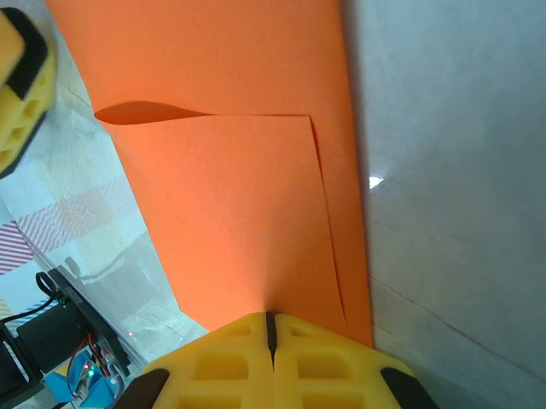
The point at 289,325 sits 8.0 centimetres from the camera.
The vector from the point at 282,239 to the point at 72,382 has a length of 44.5 centimetres.
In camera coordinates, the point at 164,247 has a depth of 12.4 centimetres.
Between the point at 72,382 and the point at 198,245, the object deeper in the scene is the point at 72,382.
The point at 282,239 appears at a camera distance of 7.3 centimetres.
